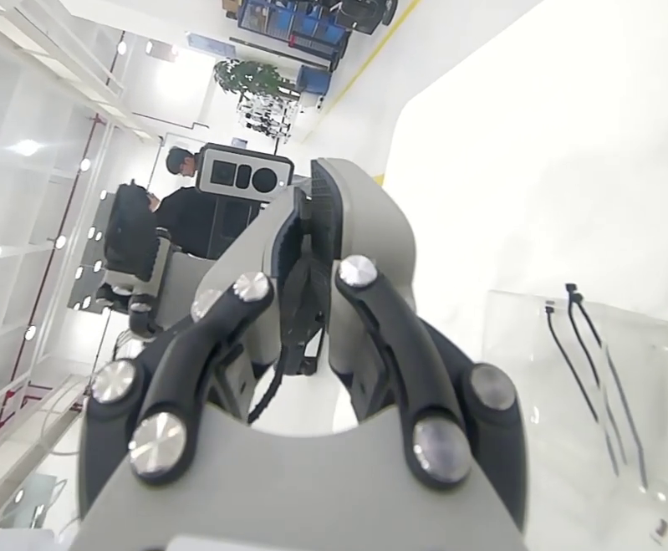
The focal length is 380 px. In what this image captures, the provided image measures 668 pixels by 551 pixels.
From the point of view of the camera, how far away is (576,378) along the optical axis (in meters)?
0.273

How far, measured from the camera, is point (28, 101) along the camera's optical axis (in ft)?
15.949

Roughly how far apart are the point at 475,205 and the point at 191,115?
23.178 feet

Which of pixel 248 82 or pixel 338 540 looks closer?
pixel 338 540

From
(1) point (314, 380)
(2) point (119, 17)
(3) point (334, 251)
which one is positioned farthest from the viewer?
(2) point (119, 17)

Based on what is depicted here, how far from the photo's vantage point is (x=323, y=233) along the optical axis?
0.112m

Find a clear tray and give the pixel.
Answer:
(512, 327)

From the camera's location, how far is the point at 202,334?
81 millimetres

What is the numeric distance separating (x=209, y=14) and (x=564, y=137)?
561.8cm

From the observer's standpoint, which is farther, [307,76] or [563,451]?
[307,76]

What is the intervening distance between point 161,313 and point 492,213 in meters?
0.309

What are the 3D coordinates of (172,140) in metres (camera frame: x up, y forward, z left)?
(2.518, 6.376, 3.039)

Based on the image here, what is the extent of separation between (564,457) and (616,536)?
0.040 metres

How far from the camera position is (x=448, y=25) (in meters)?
2.009

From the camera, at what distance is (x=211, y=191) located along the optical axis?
0.240m

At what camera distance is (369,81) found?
3.372 metres

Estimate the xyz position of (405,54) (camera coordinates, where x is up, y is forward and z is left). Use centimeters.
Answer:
(171.9, 262.1, -56.5)

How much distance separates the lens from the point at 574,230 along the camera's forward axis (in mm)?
282
